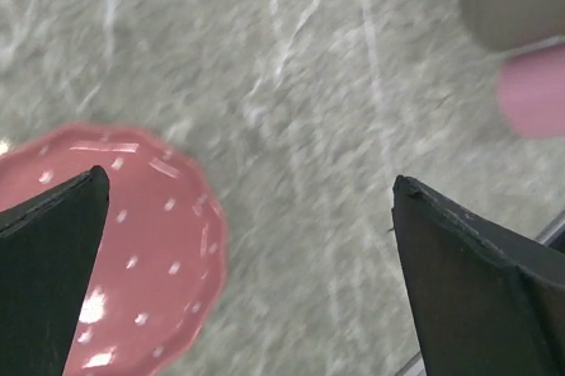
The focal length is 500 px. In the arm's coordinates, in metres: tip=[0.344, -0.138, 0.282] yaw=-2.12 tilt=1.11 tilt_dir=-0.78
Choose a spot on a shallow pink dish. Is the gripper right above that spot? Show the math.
Shallow pink dish: pixel (159, 275)
Going straight down, the gripper lands at: (116, 199)
Gap right in the picture ≈ 0.035 m
Gap up in the picture ≈ -0.057 m
Picture right, in the arm's axes = (cos(yaw), sin(yaw)) = (cos(-2.12), sin(-2.12)) = (-0.522, -0.853)
Picture up, in the arm's axes = (-sin(yaw), cos(yaw)) = (0.853, -0.522)
Move = gap right * picture right + gap up * picture up = 0.035 * (-0.522, -0.853) + (-0.057) * (0.853, -0.522) = (-0.067, 0.000) m
New position = tip + move = (0.344, -0.138) + (-0.067, 0.000) = (0.277, -0.138) m
Distance to move = sqrt((-0.067)^2 + 0.000^2) = 0.067 m
Lined up (within 0.02 m)? 0.067 >= 0.02, so no
